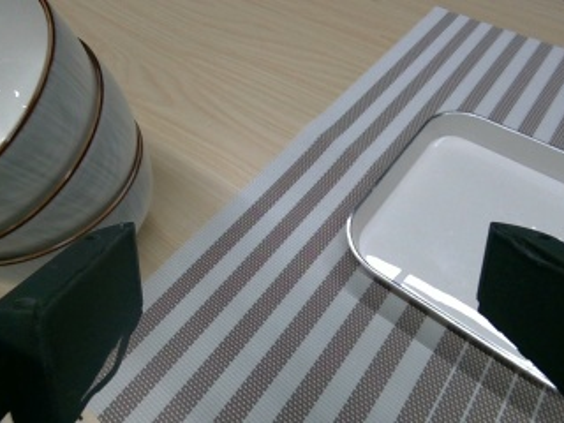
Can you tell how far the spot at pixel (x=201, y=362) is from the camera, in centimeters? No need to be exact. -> 20
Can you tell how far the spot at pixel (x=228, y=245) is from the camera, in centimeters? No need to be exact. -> 24
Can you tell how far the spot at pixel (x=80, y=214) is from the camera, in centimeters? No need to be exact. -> 17
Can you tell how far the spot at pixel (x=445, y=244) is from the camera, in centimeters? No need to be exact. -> 23
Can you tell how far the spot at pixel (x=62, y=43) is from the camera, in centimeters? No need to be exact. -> 14
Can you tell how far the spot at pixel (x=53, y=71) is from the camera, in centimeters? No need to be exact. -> 14
